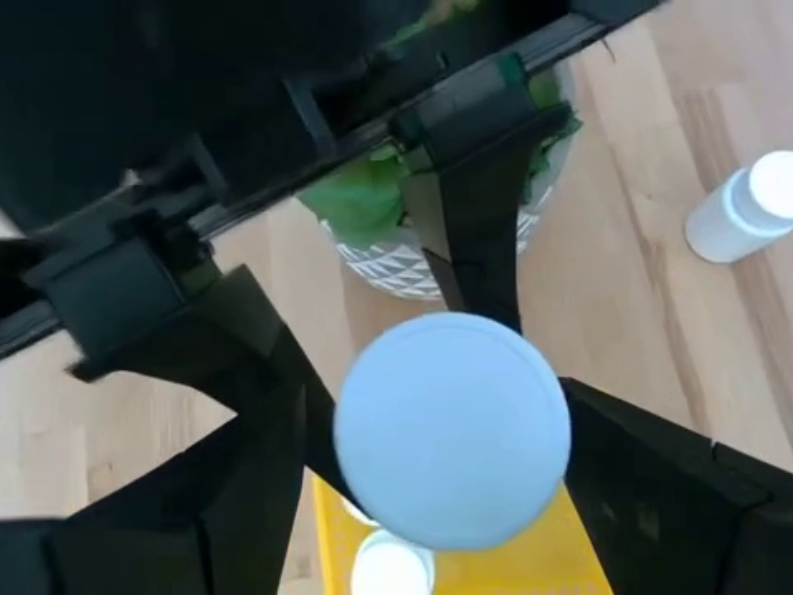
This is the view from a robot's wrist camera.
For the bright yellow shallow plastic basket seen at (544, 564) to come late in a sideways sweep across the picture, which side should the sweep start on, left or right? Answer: left
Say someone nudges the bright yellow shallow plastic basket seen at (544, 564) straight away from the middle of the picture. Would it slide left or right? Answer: right
